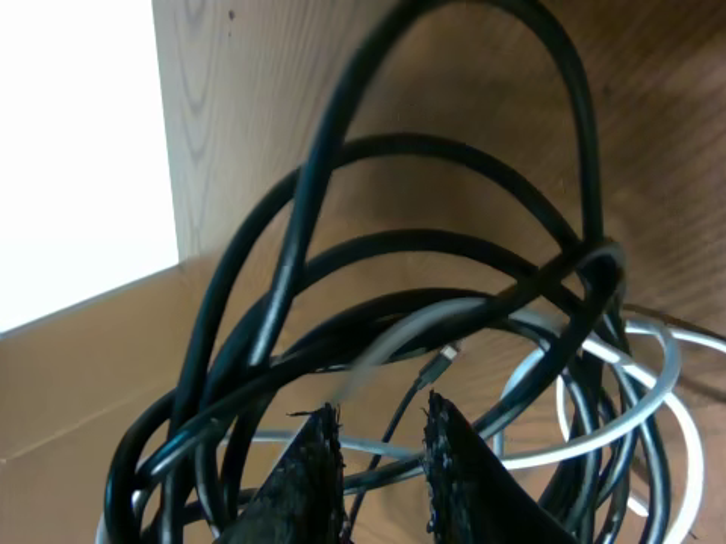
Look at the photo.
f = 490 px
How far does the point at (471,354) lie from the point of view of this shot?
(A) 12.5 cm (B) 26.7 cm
B
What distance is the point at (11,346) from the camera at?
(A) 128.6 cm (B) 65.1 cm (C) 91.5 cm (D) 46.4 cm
C
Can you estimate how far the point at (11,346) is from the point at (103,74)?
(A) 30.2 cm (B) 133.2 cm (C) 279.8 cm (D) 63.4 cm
D
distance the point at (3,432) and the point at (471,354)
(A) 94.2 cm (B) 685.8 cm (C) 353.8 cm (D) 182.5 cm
A
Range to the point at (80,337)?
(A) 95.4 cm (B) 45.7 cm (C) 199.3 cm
A
